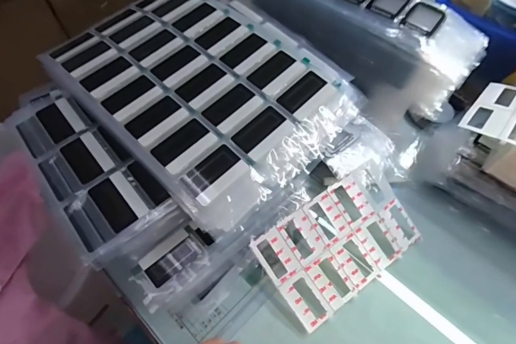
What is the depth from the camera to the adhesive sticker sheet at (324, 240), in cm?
33.6
